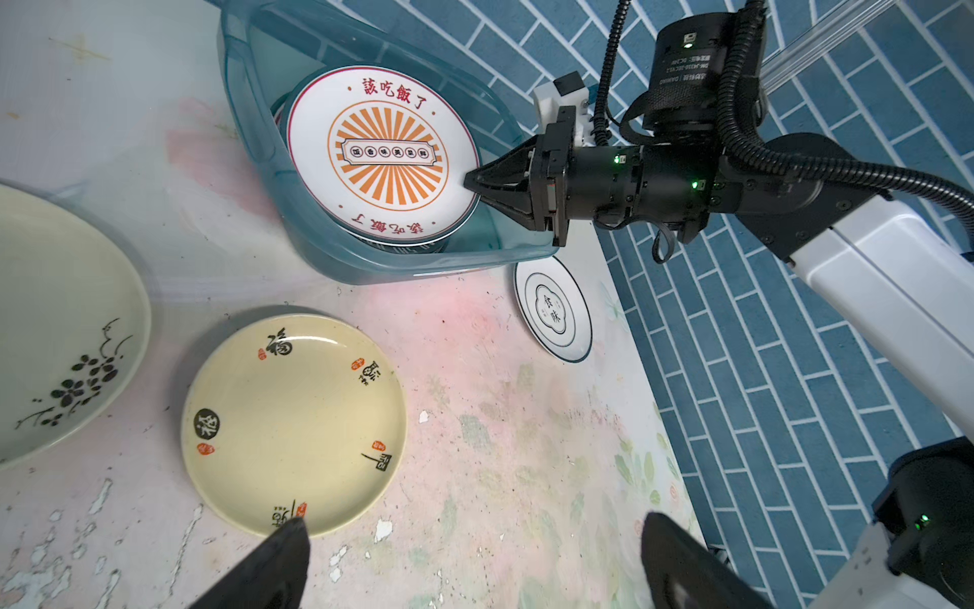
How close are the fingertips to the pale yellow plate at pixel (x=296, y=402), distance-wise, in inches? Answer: From the end effector fingertips to the pale yellow plate at pixel (x=296, y=402) it is 8.5 inches.
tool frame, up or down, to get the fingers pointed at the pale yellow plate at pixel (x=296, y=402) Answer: To aim directly at the pale yellow plate at pixel (x=296, y=402), the end effector must shift, in its own frame, down.
